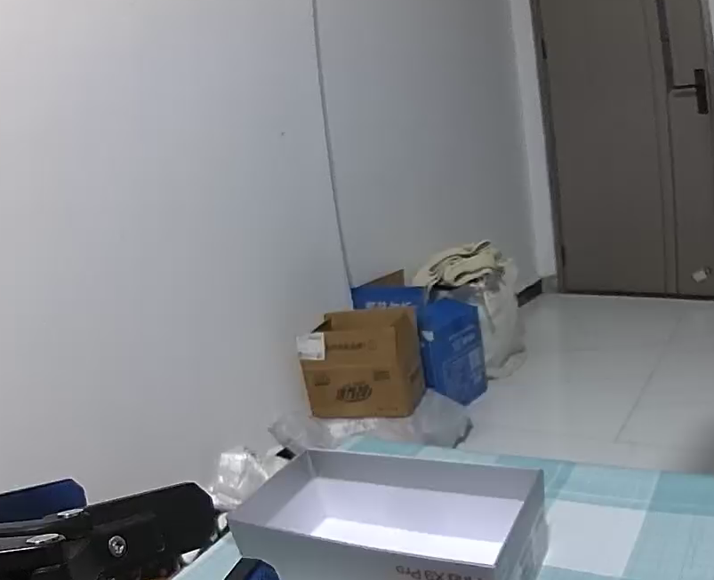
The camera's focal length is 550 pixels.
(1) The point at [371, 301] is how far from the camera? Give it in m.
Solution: 1.5
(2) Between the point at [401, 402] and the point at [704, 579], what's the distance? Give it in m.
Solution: 1.0
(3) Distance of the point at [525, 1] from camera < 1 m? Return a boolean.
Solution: False
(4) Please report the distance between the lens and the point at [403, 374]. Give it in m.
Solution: 1.2
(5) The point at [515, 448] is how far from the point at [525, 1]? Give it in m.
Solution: 2.2
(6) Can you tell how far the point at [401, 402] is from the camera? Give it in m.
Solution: 1.2
